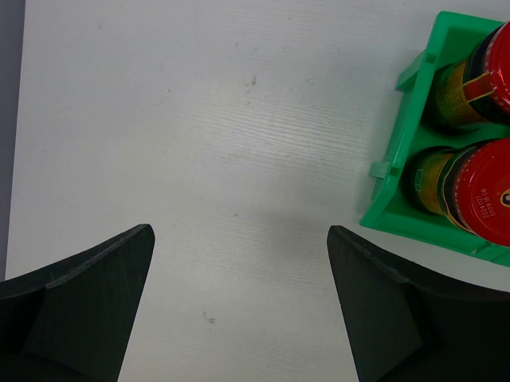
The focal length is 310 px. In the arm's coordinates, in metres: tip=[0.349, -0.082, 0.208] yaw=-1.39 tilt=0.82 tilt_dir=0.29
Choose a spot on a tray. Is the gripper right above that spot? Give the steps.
Tray: pixel (390, 180)
Spot straight below the gripper: (269, 199)
Offset right in the picture ≈ 0.102 m
Offset up in the picture ≈ 0.023 m
Picture right, in the arm's axes = (cos(yaw), sin(yaw)) = (cos(-1.39), sin(-1.39)) = (0.180, -0.984)
Picture up, in the arm's axes = (-sin(yaw), cos(yaw)) = (0.984, 0.180)
Move = offset right × picture right + offset up × picture up = 0.102 × (0.180, -0.984) + 0.023 × (0.984, 0.180) = (0.041, -0.096) m
New position = tip + move = (0.349, -0.082) + (0.041, -0.096) = (0.390, -0.178) m
Length of the move = √(0.041² + (-0.096)²) = 0.104 m
Lined up (within 0.02 m)? 0.104 ≥ 0.02, so no
